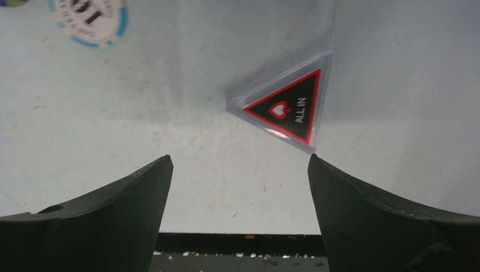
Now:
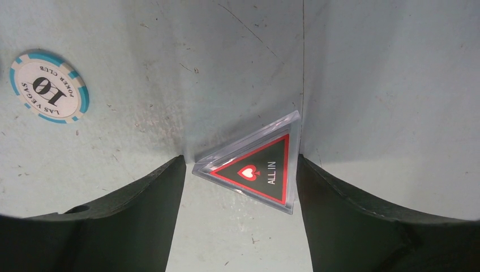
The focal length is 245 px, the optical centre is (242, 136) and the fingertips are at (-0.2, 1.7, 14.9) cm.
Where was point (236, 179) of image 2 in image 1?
[266, 116]
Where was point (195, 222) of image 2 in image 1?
[211, 167]
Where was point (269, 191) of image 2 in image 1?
[295, 130]
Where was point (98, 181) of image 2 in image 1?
[119, 117]
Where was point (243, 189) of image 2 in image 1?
[272, 127]
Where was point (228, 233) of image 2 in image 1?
[242, 179]
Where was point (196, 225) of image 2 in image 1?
[211, 170]
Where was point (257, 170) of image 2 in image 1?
[288, 107]
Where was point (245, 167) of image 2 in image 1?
[277, 104]
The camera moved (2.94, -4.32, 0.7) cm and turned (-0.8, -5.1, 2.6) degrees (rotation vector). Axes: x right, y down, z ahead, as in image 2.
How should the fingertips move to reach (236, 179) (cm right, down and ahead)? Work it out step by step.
Same point in image 1: (266, 116)
Lens distortion: small
With the camera's turn undone = (266, 116) rotated by (0.8, 5.1, -2.6) degrees = (287, 111)
Shift in y = 111 − 179 = -68 px
Pixels from centre = 111 − 136 = -25 px
Depth = (focal length × move down − pixels from centre × move ahead) ÷ shift = (245 × (-4.32) − (-25) × 0.7) ÷ (-68) = (-1058.4 − (-17.5)) ÷ (-68) = -1040.9 ÷ (-68) = 15.3 cm
Right of the camera = (x − centre x) × depth ÷ focal length = (236 − 242) × 15.3 ÷ 245 = -0.4 cm
Down from the camera = (y − centre y) × depth ÷ focal length = (179 − 136) × 15.3 ÷ 245 = 2.7 cm
Offset = (right, down, depth) − fingertips = (-0.4, 2.7, 15.3) − (-0.2, 1.7, 14.9) = (-0.2, 1.0, 0.4) cm
If I closed now, would that point be between the fingertips? yes
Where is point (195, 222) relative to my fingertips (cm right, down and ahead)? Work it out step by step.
Same point in image 1: (211, 167)
Lens distortion: small
With the camera's turn undone = (211, 167) rotated by (0.8, 5.1, -2.6) degrees = (234, 164)
Shift in y = 164 − 222 = -58 px
Pixels from centre = 164 − 136 = 28 px
Depth = (focal length × move down − pixels from centre × move ahead) ÷ shift = (245 × (-4.32) − 28 × 0.7) ÷ (-58) = (-1058.4 − 19.6) ÷ (-58) = -1078 ÷ (-58) = 18.6 cm
Right of the camera = (x − centre x) × depth ÷ focal length = (195 − 242) × 18.6 ÷ 245 = -3.6 cm
Down from the camera = (y − centre y) × depth ÷ focal length = (222 − 136) × 18.6 ÷ 245 = 6.5 cm
Offset = (right, down, depth) − fingertips = (-3.6, 6.5, 18.6) − (-0.2, 1.7, 14.9) = (-3.4, 4.8, 3.7) cm
If I closed now, would that point be between the fingertips? no
